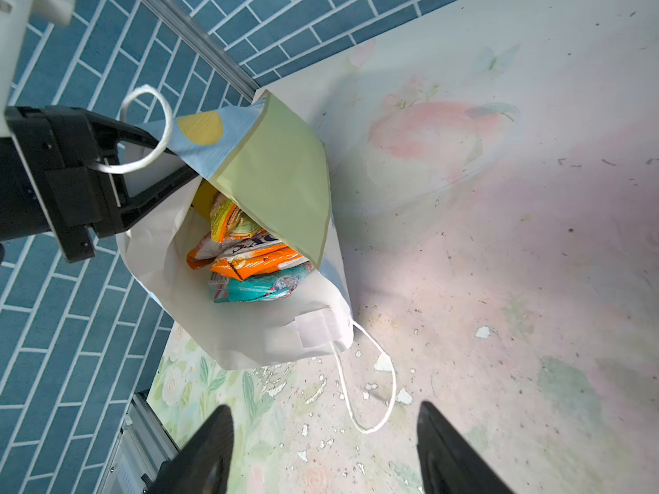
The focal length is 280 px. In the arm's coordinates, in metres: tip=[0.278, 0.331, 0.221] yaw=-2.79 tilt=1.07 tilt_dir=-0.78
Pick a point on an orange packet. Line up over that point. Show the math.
Orange packet: pixel (255, 262)
Spot straight below the gripper: (465, 407)
Error right in the picture ~ -0.150 m
Error up in the picture ~ 0.129 m
Picture right, in the arm's axes = (cos(yaw), sin(yaw)) = (cos(-2.79), sin(-2.79)) = (-0.939, -0.344)
Picture up, in the arm's axes = (-sin(yaw), cos(yaw)) = (0.344, -0.939)
Move = error right * picture right + error up * picture up = -0.150 * (-0.939, -0.344) + 0.129 * (0.344, -0.939) = (0.185, -0.070) m
New position = tip + move = (0.278, 0.331) + (0.185, -0.070) = (0.463, 0.261) m
Length of the move = sqrt(0.185**2 + (-0.070)**2) = 0.198 m
Lined up before moving (within 0.02 m)? 0.198 >= 0.02, so no
